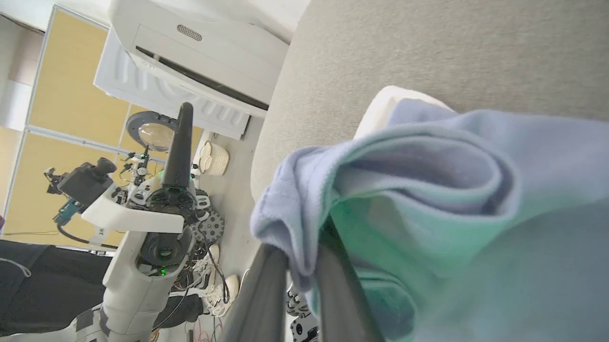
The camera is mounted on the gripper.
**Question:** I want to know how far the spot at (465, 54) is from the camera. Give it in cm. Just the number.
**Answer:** 18.9

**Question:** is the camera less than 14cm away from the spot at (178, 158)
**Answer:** No

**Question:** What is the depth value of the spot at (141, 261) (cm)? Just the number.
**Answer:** 25.4

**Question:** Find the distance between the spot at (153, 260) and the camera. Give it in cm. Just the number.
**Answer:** 24.5

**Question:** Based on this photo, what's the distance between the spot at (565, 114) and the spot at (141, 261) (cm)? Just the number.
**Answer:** 38.0

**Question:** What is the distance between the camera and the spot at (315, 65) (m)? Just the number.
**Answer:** 0.379

